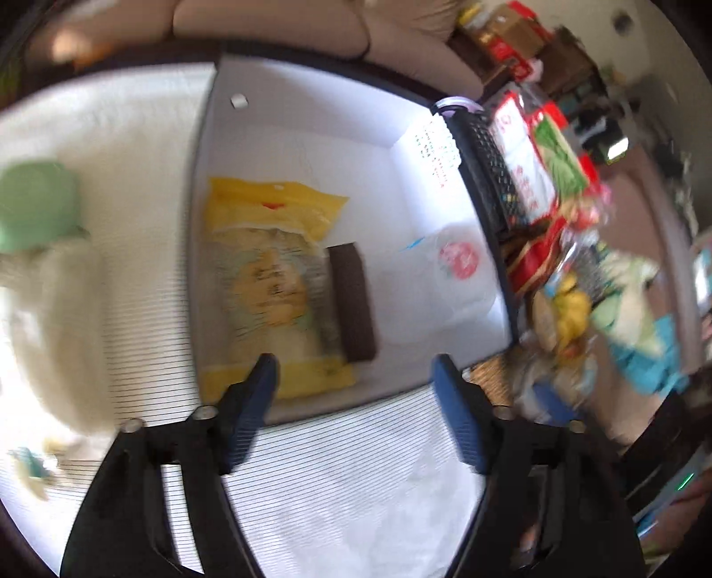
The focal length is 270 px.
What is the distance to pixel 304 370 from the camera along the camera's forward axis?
0.204 m

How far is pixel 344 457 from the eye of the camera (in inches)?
9.50

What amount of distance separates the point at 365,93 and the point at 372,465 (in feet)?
1.427

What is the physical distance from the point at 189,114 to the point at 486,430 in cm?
41.4

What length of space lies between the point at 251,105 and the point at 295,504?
444 mm

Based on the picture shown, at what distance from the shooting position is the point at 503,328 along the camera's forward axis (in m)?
0.256

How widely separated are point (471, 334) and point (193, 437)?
29.3 cm

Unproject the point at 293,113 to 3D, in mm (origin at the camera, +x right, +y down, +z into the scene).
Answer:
(-77, -222, 294)

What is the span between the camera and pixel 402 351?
12.01 inches

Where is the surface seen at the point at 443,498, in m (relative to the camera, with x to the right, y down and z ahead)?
(0.120, 0.284, 0.273)

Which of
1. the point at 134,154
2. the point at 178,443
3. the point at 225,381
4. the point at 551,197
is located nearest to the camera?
the point at 178,443

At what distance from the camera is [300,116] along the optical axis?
30.3 cm

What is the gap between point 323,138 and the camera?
1.126 feet

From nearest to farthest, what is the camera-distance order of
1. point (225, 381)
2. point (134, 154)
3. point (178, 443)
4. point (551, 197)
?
point (178, 443) < point (225, 381) < point (134, 154) < point (551, 197)

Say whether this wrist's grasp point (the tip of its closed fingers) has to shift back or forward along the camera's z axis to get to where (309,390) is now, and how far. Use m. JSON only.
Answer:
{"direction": "forward", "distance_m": 0.071}

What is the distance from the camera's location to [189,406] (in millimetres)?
192

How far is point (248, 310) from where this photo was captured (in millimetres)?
199

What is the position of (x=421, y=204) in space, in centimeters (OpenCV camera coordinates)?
(9.3, -11.3, 35.8)

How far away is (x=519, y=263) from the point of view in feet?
1.119

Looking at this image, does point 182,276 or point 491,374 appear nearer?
point 182,276

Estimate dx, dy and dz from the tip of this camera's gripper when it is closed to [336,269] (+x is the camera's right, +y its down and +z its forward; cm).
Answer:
(-1.3, -4.9, 8.8)

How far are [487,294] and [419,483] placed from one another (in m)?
0.243

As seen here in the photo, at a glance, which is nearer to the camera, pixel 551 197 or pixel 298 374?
pixel 298 374

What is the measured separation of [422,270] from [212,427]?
12.14 inches

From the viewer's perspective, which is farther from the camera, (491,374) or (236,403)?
(491,374)

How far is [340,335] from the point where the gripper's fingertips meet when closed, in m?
0.086

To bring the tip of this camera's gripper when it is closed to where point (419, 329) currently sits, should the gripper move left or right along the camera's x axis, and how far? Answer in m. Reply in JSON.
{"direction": "right", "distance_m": 0.080}
